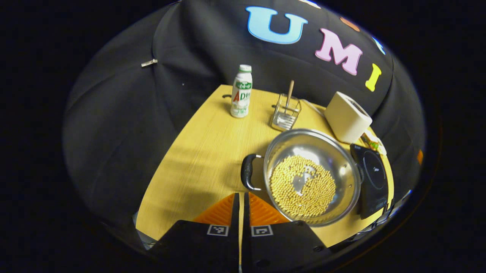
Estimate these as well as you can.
Hey, how wide's the green-labelled bottle, in centimetres? A rough figure will do. Say it as you would aloud.

six centimetres

Tell me how far into the scene the steel pot sits, measured from the camera. Use centimetres. A rough figure will do. Say it as you would aloud.

twenty-five centimetres

Need the farther of the green-labelled bottle and the wooden table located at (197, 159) from the camera.

the green-labelled bottle

Estimate the true distance between the green-labelled bottle located at (241, 91) and the wooden-handled utensil located at (290, 91). Use centimetres. A rough figure will do. Say it as you would aloud.

eighteen centimetres

